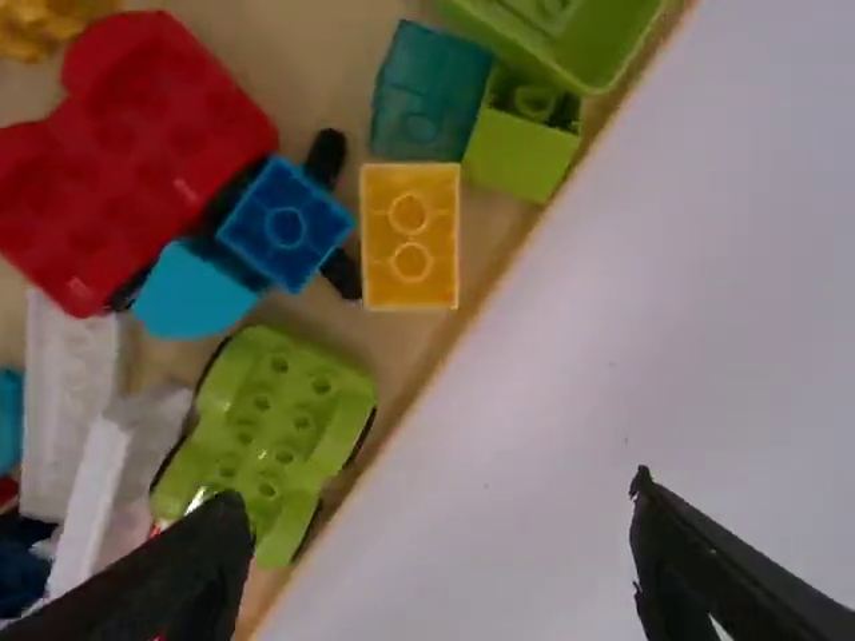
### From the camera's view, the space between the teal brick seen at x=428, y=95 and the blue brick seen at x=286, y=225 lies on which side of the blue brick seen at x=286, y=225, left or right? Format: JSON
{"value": "right"}

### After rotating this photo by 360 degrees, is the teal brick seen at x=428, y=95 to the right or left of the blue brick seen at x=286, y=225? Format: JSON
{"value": "right"}

